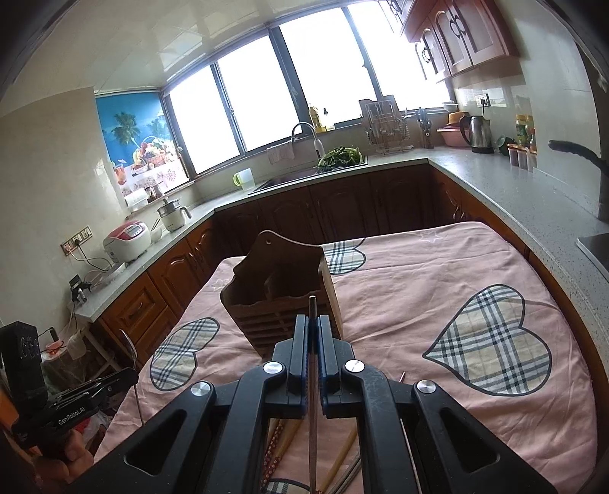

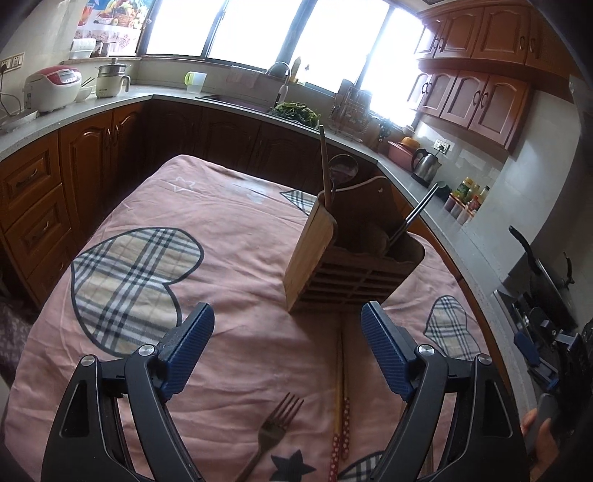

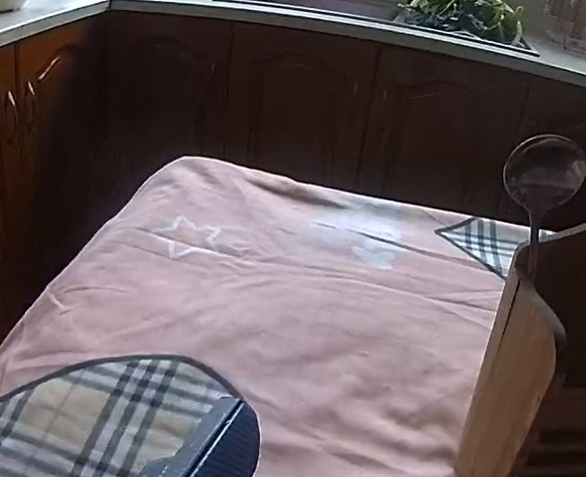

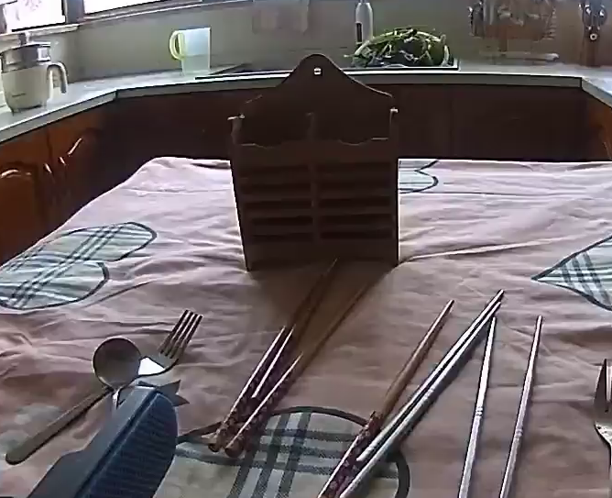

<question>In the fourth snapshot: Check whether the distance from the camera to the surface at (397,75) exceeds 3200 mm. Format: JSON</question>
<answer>{"value": false}</answer>
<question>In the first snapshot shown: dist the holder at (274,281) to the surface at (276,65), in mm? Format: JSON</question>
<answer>{"value_mm": 2114}</answer>
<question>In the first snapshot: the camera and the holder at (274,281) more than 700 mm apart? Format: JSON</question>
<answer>{"value": false}</answer>
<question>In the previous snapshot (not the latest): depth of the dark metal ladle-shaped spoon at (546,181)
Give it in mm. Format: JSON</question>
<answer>{"value_mm": 203}</answer>
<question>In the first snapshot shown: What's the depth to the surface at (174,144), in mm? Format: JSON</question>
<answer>{"value_mm": 1944}</answer>
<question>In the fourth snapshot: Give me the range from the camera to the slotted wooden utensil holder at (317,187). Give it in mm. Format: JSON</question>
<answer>{"value_mm": 483}</answer>
